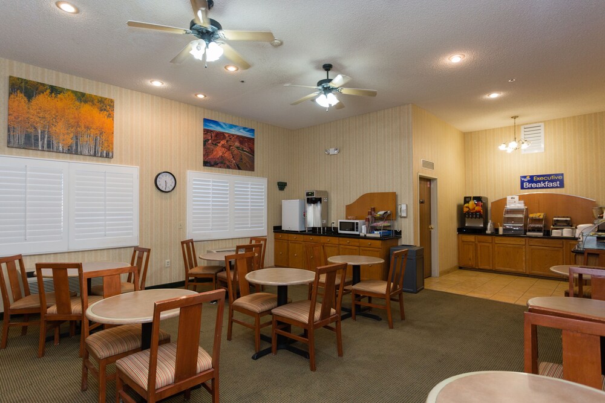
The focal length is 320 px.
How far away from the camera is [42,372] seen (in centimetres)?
286

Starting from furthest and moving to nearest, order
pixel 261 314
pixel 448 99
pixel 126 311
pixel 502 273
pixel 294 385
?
pixel 502 273
pixel 448 99
pixel 261 314
pixel 294 385
pixel 126 311

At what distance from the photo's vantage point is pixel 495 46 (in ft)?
12.8

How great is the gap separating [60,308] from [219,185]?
3761 mm

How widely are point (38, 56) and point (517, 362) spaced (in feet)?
21.7

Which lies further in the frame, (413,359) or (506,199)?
(506,199)

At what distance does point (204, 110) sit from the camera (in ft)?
20.9

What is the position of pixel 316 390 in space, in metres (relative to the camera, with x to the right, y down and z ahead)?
(0.12, 1.55, 2.61)

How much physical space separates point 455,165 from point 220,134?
220 inches

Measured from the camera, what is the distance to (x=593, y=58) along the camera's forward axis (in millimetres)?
4195

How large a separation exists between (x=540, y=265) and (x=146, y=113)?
8372 millimetres

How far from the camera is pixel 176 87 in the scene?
205 inches

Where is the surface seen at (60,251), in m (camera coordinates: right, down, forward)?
(-3.50, 0.73, 4.59)

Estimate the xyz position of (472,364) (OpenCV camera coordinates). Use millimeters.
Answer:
(1623, 1556, 3037)

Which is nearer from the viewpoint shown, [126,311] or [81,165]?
[126,311]

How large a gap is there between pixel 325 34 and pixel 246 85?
1905 mm

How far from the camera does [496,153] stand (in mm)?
7777

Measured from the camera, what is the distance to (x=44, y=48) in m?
3.94

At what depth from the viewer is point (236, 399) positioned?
2.47m

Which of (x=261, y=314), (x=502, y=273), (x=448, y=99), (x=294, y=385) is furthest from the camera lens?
(x=502, y=273)

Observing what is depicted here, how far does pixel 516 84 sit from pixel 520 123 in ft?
9.33

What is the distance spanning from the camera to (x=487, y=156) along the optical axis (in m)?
7.91

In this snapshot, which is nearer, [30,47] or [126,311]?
[126,311]
